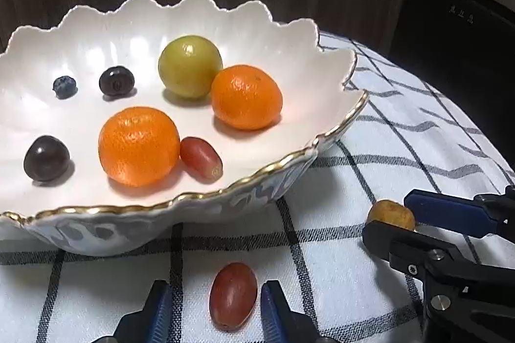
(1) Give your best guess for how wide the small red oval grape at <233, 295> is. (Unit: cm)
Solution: Approx. 2.0 cm.
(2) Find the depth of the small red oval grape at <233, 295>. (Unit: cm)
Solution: Approx. 11.7 cm.
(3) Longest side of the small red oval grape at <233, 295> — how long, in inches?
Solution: Approx. 1.2 in.
